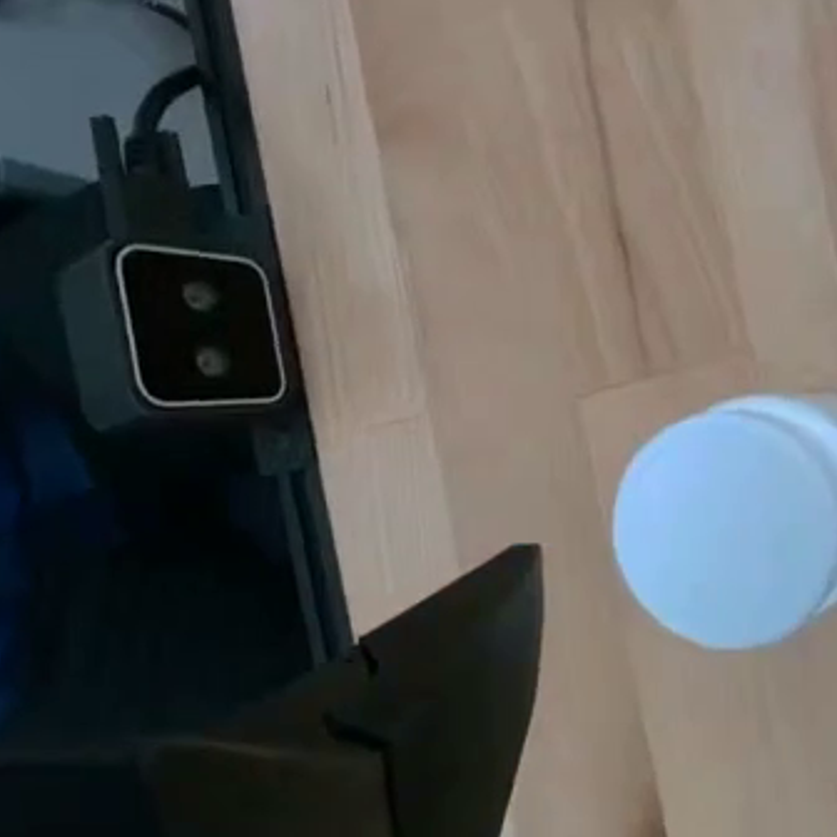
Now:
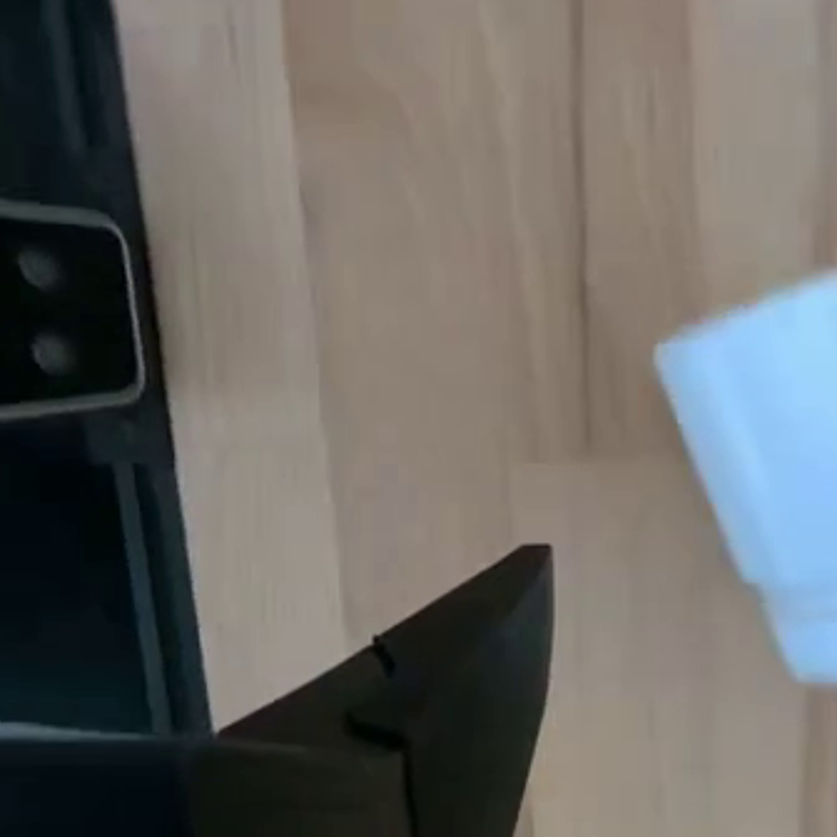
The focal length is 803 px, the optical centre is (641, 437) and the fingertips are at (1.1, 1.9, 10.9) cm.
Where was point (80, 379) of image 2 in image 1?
[236, 384]
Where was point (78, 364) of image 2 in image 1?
[231, 370]
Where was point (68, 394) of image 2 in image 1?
[229, 397]
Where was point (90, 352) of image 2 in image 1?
[242, 362]
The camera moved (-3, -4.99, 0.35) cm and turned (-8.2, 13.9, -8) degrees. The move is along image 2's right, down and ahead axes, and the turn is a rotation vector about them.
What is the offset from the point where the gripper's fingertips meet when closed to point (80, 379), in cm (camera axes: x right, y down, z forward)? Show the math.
In image 1: (236, 384)
Lens distortion: small
With the camera's turn undone = (236, 384) rotated by (8.2, -13.9, 8) degrees = (-42, 162)
Parallax in y = 162 − 379 = -217 px
Pixels from centre = 162 − 437 = -275 px
Depth = (focal length × move down − pixels from centre × move ahead) / parallax = (803 × (-4.99) − (-275) × 0.35) / (-217) = (-4006.97 − (-96.25)) / (-217) = -3910.72 / (-217) = 18.0 cm
Right of the camera = (x − centre x) × depth / focal length = (80 − 641) × 18.0 / 803 = -12.6 cm
Down from the camera = (y − centre y) × depth / focal length = (379 − 437) × 18.0 / 803 = -1.3 cm
Offset = (right, down, depth) − fingertips = (-12.6, -1.3, 18.0) − (1.1, 1.9, 10.9) = (-13.7, -3.2, 7.1) cm
Between the fingers? no
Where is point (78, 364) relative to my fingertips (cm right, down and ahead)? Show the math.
In image 1: (231, 370)
Lens distortion: small
With the camera's turn undone = (231, 370) rotated by (8.2, -13.9, 8) degrees = (-48, 144)
Parallax in y = 144 − 364 = -220 px
Pixels from centre = 144 − 437 = -293 px
Depth = (focal length × move down − pixels from centre × move ahead) / parallax = (803 × (-4.99) − (-293) × 0.35) / (-220) = (-4006.97 − (-102.55)) / (-220) = -3904.42 / (-220) = 17.7 cm
Right of the camera ≈ -12.6 cm
Down from the camera ≈ -1.6 cm
Offset = (right, down, depth) − fingertips = (-12.6, -1.6, 17.7) − (1.1, 1.9, 10.9) = (-13.7, -3.5, 6.8) cm
Between the fingers? no
